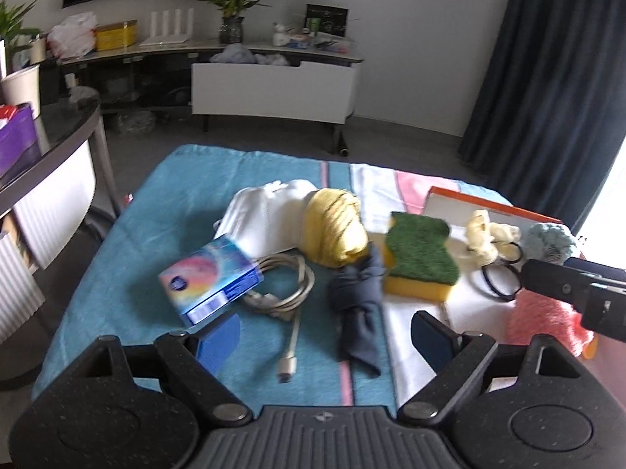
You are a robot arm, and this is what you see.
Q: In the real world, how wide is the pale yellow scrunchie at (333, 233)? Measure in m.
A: About 0.06 metres, judging by the image.
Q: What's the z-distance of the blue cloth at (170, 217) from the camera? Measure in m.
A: Roughly 0.33 metres.
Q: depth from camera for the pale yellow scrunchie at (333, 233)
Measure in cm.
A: Around 29 centimetres.
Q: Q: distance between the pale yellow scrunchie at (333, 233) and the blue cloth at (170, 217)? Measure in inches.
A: About 7 inches apart.
